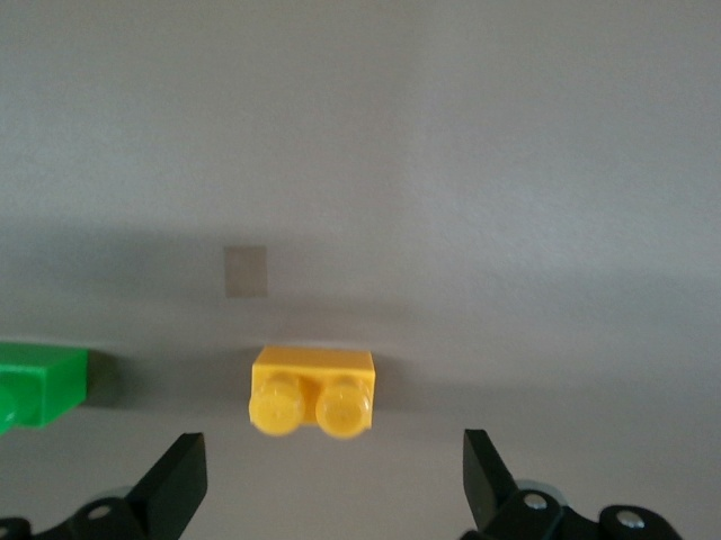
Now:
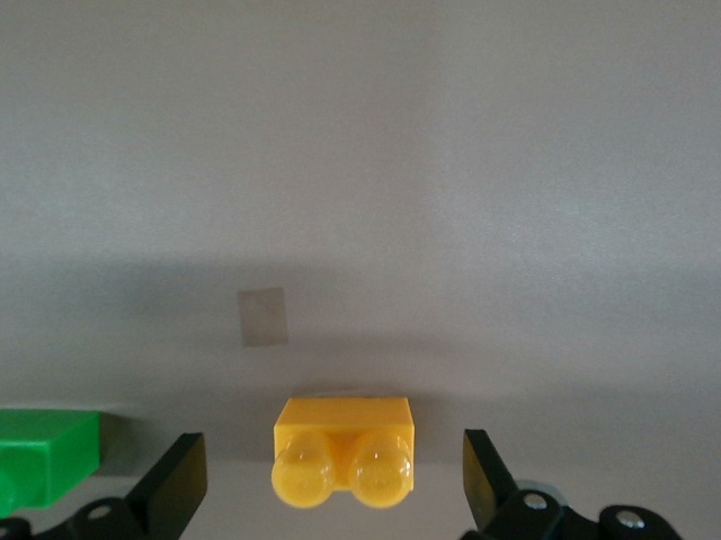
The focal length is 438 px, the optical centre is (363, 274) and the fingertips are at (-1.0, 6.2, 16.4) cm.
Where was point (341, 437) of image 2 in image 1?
[311, 379]
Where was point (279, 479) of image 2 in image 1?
[256, 410]
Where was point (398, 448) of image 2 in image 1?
[360, 390]
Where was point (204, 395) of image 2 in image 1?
[187, 338]
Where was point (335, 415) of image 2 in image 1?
[306, 361]
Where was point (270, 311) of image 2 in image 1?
[253, 266]
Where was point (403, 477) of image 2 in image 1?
[363, 413]
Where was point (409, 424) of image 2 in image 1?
[371, 373]
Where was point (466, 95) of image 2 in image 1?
[443, 85]
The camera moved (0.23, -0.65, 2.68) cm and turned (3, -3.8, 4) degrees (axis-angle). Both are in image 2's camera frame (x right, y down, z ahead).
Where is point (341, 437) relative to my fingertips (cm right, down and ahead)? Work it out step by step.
Match in image 1: (311, 379)
Lens distortion: small
Corrected for the turn = (311, 379) rotated by (-3, 3.8, -4) degrees = (348, 405)
Parallax in y = 405 - 437 = -32 px
Pixels from centre = 405 - 274 = 131 px
Depth = (focal length · move down - pixels from centre · move ahead) / parallax = (438 · (-0.65) - 131 · 2.68) / (-32) = (-284.7 - 351.08) / (-32) = -635.78 / (-32) = 19.9 cm
Right of the camera = (x - centre x) · depth / focal length = (341 - 363) · 19.9 / 438 = -1.0 cm
Down from the camera = (y - centre y) · depth / focal length = (437 - 274) · 19.9 / 438 = 7.4 cm
From the fingertips = (right, down, depth) - fingertips = (-1.0, 7.4, 19.9) - (-1.0, 6.2, 16.4) = (0.0, 1.2, 3.5) cm
Between the fingers? no
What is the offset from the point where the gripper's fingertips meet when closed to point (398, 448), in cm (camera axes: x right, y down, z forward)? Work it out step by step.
Match in image 1: (360, 390)
Lens distortion: small
Corrected for the turn = (360, 390) rotated by (-3, 3.8, -4) degrees = (398, 414)
Parallax in y = 414 - 448 = -34 px
Pixels from centre = 414 - 274 = 140 px
Depth = (focal length · move down - pixels from centre · move ahead) / parallax = (438 · (-0.65) - 140 · 2.68) / (-34) = (-284.7 - 375.2) / (-34) = -659.9 / (-34) = 19.4 cm
Right of the camera = (x - centre x) · depth / focal length = (398 - 363) · 19.4 / 438 = 1.6 cm
Down from the camera = (y - centre y) · depth / focal length = (448 - 274) · 19.4 / 438 = 7.7 cm
From the fingertips = (right, down, depth) - fingertips = (1.6, 7.7, 19.4) - (-1.0, 6.2, 16.4) = (2.6, 1.5, 3.0) cm
Between the fingers? no
